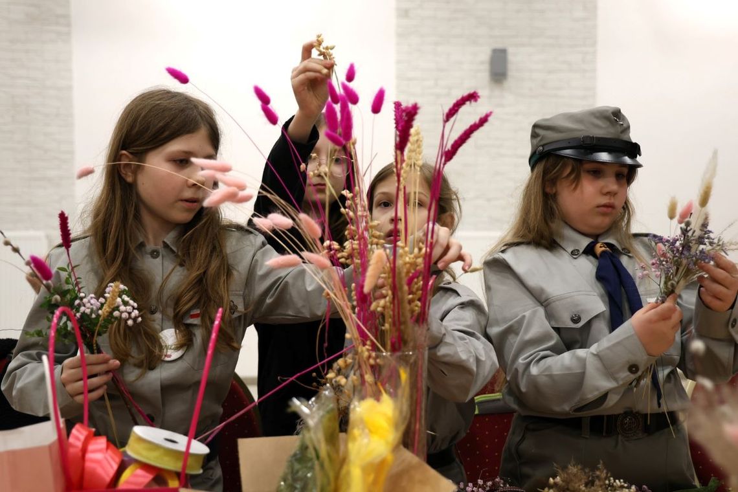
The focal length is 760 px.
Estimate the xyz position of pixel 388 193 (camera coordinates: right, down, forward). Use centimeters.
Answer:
(6, -16, 226)

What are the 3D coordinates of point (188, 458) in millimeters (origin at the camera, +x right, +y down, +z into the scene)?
(-267, 315, 1123)

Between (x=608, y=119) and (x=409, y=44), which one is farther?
(x=409, y=44)

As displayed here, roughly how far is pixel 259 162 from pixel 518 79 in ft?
8.68

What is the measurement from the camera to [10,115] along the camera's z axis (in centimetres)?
698

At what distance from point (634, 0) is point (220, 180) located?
23.5ft

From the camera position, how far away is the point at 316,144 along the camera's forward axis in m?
2.27

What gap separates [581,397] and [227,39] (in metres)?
6.02

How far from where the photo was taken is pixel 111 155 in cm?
201

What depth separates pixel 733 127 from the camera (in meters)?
7.26

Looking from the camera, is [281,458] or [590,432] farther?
[590,432]

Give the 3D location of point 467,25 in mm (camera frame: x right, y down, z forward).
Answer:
(959, -2140, 7352)

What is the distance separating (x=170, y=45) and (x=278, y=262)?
6392mm

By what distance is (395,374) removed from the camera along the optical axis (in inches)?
41.1

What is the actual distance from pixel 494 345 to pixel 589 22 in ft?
20.2

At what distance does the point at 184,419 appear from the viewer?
183cm

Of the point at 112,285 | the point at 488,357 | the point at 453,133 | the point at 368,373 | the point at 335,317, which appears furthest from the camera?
the point at 453,133

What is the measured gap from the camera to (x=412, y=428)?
42.6 inches

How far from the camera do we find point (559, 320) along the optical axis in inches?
75.8

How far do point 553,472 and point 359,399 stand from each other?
958 millimetres

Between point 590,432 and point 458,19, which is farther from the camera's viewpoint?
point 458,19

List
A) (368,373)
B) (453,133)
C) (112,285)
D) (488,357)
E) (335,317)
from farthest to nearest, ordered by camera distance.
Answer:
(453,133)
(335,317)
(488,357)
(112,285)
(368,373)

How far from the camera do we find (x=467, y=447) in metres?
2.33
